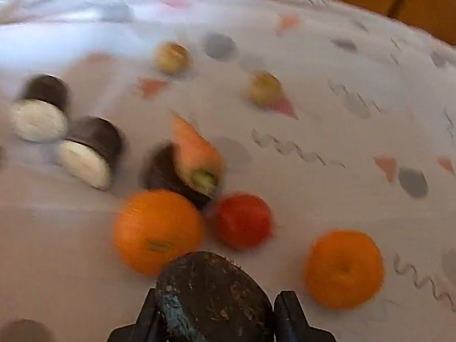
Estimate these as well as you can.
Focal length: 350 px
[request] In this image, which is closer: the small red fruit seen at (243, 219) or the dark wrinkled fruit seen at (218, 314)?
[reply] the dark wrinkled fruit
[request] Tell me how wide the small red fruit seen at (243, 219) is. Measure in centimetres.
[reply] 2.9 cm
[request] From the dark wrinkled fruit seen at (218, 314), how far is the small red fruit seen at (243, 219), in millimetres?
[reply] 79 mm
